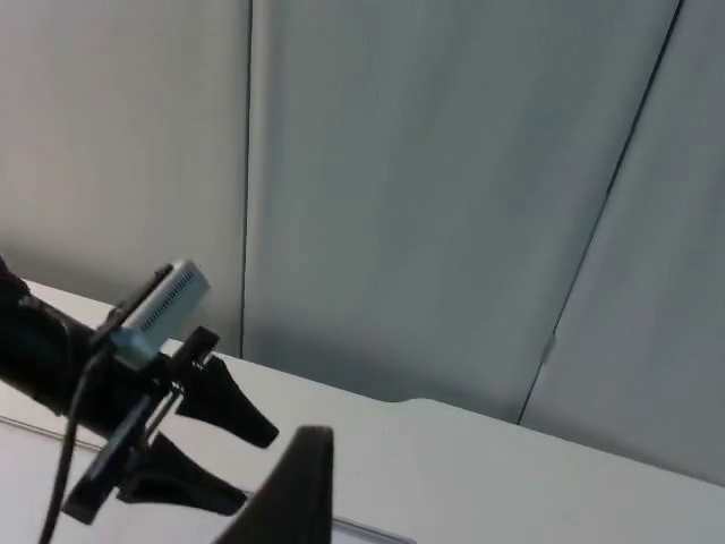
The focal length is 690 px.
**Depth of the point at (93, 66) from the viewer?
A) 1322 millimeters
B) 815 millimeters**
B) 815 millimeters

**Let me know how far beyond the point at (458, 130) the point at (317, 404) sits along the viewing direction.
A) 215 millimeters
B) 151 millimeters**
B) 151 millimeters

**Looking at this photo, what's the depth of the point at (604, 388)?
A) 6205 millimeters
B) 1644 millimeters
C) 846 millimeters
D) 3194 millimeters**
C) 846 millimeters

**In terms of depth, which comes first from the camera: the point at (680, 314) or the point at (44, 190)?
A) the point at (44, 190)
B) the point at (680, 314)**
B) the point at (680, 314)

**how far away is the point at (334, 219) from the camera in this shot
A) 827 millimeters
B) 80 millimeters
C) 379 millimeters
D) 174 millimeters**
A) 827 millimeters

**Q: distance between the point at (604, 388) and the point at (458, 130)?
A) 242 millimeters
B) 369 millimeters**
B) 369 millimeters

